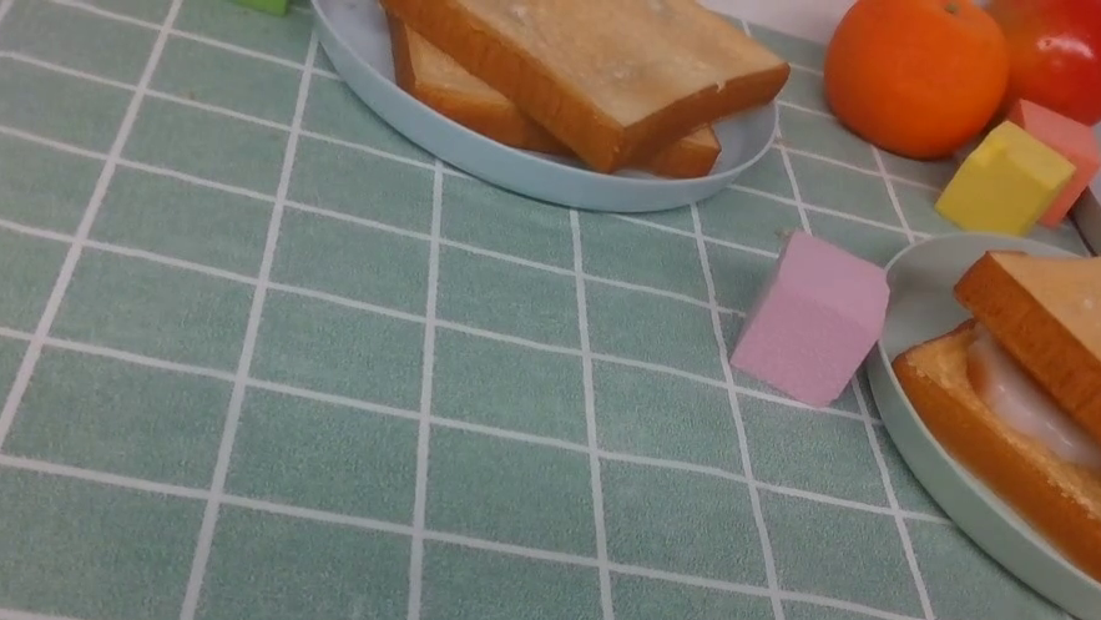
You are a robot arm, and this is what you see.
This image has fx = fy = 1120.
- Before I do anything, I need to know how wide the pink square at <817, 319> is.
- Around 3.7 centimeters
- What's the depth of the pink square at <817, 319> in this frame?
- Around 34.7 centimeters
